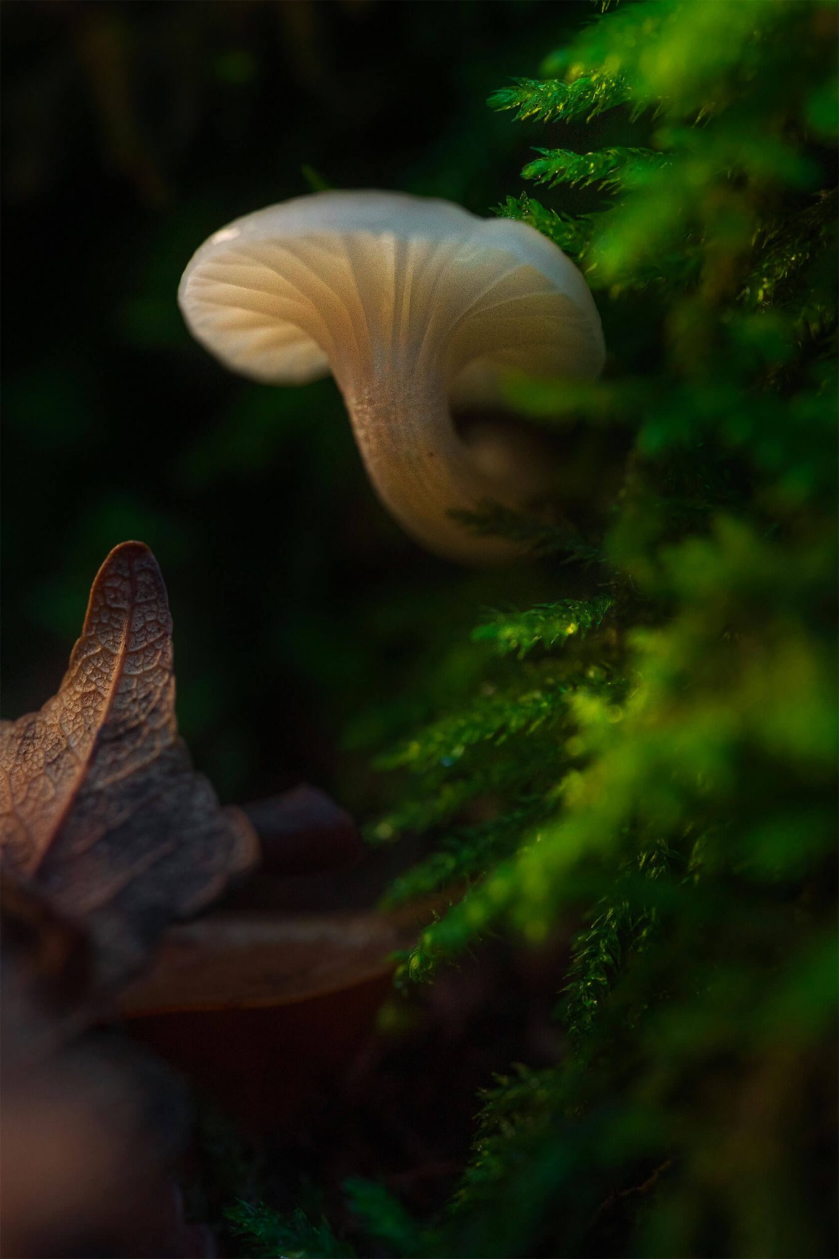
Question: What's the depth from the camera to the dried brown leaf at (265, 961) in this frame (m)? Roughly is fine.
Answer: 0.06 meters

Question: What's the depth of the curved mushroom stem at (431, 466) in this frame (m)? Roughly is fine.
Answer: 0.07 meters

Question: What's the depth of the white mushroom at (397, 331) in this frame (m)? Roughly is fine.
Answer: 0.06 meters

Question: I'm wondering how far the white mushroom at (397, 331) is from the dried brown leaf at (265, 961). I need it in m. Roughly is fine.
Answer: 0.03 meters

